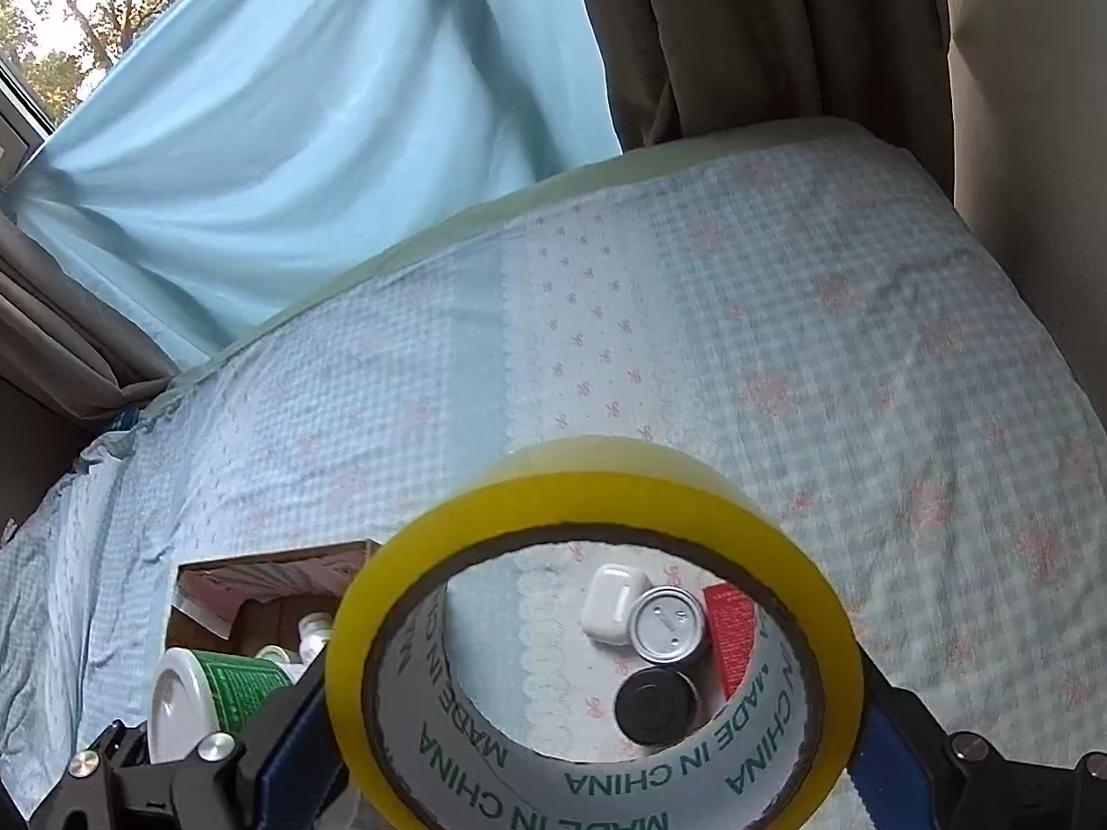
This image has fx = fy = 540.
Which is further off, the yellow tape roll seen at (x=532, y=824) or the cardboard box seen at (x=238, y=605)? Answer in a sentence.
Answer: Between the yellow tape roll seen at (x=532, y=824) and the cardboard box seen at (x=238, y=605), the object deeper in the scene is the cardboard box.
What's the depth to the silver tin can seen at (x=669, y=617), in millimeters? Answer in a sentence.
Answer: The z-distance from the camera to the silver tin can seen at (x=669, y=617) is 339 mm.
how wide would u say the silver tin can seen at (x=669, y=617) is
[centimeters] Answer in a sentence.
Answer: The width across the silver tin can seen at (x=669, y=617) works out to 5.2 cm.
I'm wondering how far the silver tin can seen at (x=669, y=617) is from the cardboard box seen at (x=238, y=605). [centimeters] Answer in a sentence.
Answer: distance from the cardboard box seen at (x=238, y=605) to the silver tin can seen at (x=669, y=617) is roughly 48.8 cm
